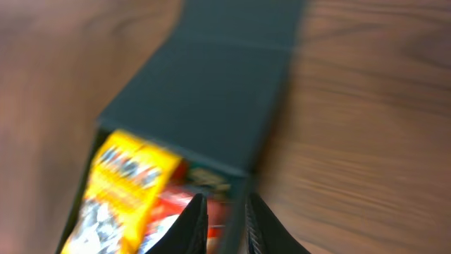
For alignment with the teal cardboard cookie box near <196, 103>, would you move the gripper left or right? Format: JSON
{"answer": "left"}

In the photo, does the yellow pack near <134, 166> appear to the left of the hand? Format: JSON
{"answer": true}

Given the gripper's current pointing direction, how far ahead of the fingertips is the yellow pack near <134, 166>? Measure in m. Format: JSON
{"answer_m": 0.141}

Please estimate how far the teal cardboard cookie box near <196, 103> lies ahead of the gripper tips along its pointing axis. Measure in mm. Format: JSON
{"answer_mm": 190}

